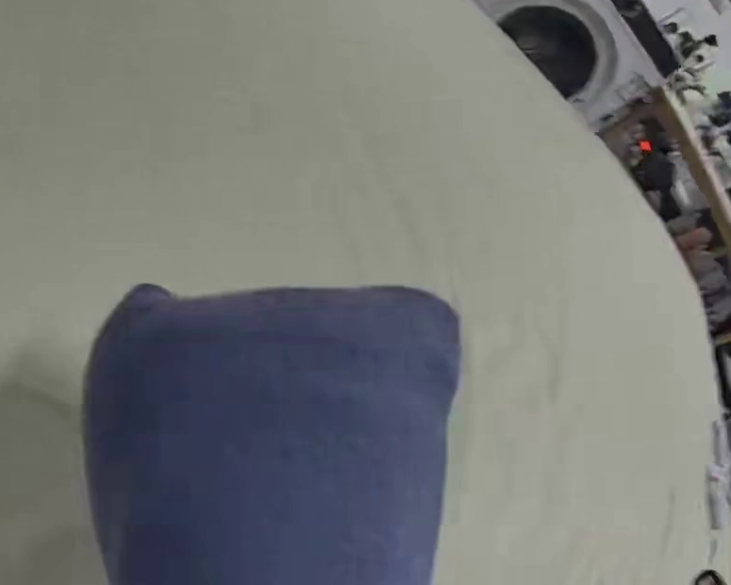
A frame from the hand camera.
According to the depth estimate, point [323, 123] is 407 millimeters from the camera.
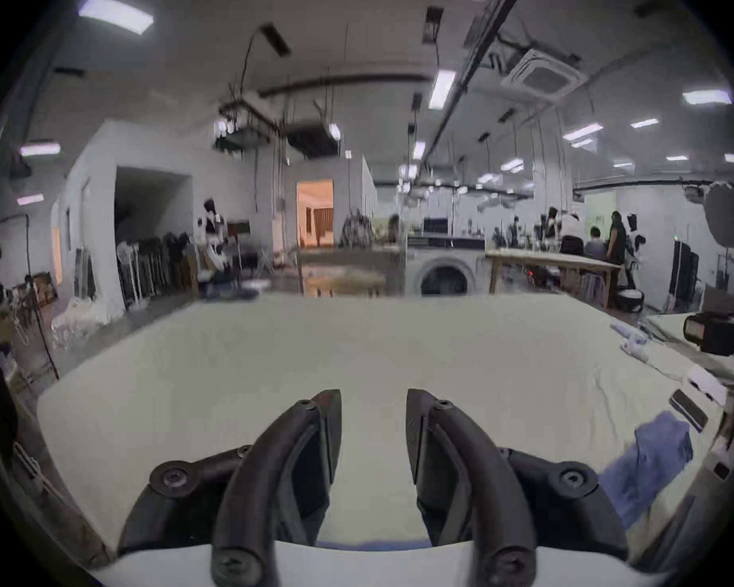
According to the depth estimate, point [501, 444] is 271 millimeters from the camera.
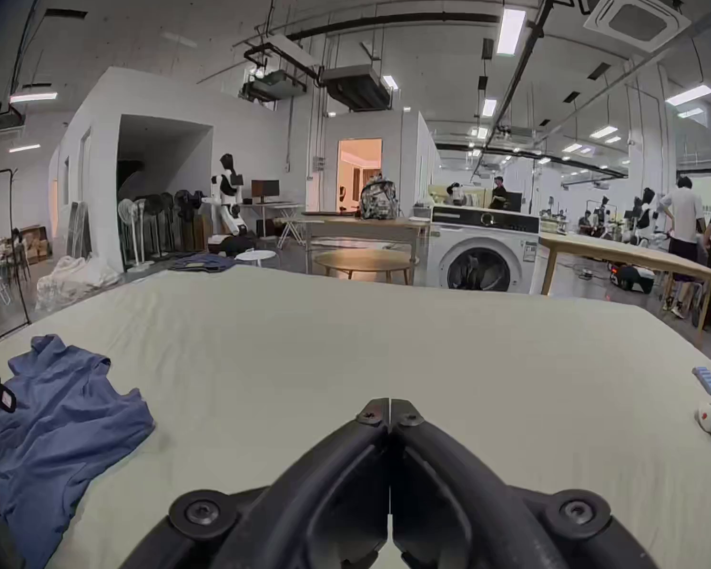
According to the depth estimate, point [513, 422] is 319 millimeters from the camera.
